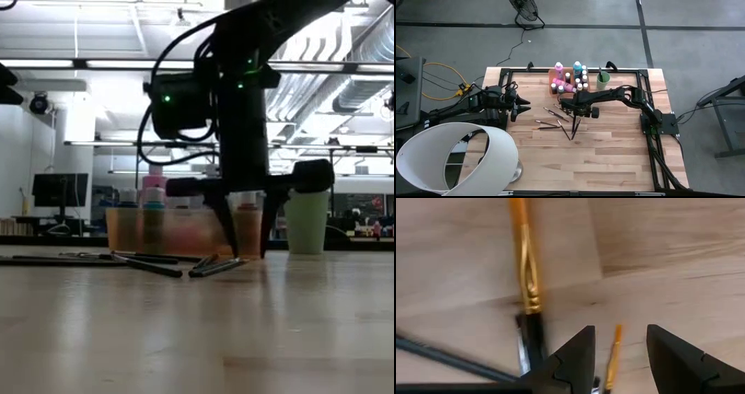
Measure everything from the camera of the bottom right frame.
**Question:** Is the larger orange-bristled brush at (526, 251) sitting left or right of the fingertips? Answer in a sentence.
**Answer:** From the hand's current position, the larger orange-bristled brush at (526, 251) is to the left.

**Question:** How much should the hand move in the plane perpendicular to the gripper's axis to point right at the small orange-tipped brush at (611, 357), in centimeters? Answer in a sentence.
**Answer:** The end effector points straight at the small orange-tipped brush at (611, 357) after shifting 0.6 centimeters to the left and 1.8 centimeters down.

